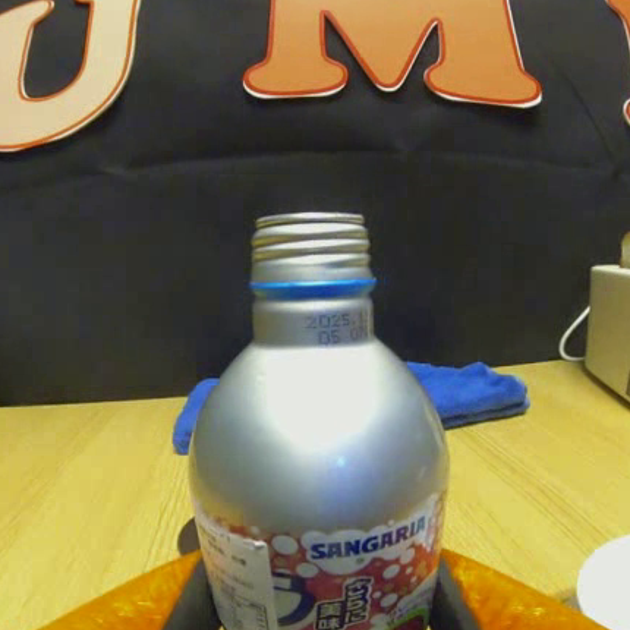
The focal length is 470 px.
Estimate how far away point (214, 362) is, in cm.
52.7
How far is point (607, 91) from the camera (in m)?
0.449
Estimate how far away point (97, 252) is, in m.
0.466
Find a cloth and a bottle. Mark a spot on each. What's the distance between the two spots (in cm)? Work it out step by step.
Cloth: pixel (479, 396), depth ≈ 40.8 cm
Bottle: pixel (317, 443), depth ≈ 8.9 cm
Gap across the image ≈ 15.4 cm
Depth gap = 40.8 − 8.9 = 31.9 cm
Total distance = √(gap across the image² + depth gap²) = √(15.4² + 31.9²) = 35.4 cm
